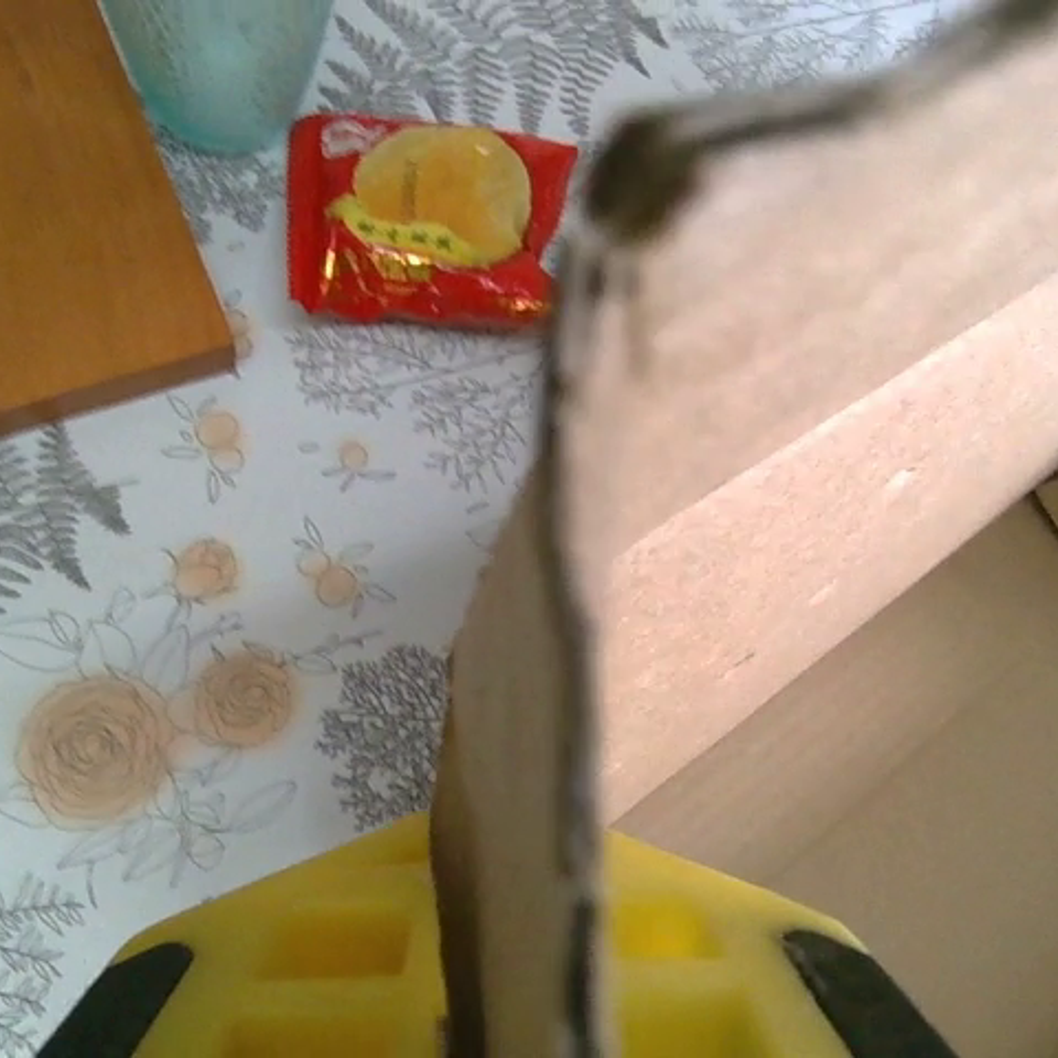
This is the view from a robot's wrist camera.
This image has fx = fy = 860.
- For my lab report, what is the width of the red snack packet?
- 8.6 centimetres
